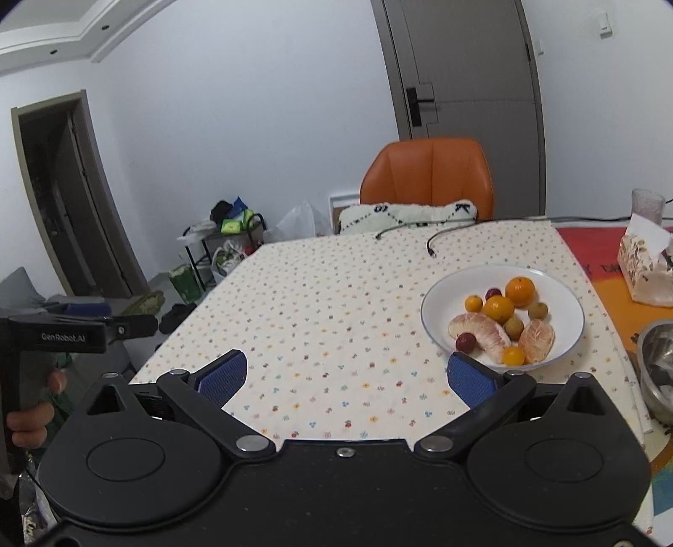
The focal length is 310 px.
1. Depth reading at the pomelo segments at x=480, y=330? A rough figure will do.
1 foot
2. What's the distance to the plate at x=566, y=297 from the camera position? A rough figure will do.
1 foot
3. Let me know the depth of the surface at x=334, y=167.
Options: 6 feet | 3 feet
6 feet
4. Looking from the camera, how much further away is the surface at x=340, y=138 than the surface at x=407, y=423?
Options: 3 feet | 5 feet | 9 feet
5 feet
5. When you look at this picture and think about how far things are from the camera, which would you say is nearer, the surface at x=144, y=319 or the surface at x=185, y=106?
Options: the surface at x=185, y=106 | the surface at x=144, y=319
the surface at x=144, y=319
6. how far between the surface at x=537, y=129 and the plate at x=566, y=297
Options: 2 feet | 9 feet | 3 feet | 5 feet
5 feet
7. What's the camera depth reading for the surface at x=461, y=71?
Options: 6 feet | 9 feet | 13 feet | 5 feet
5 feet
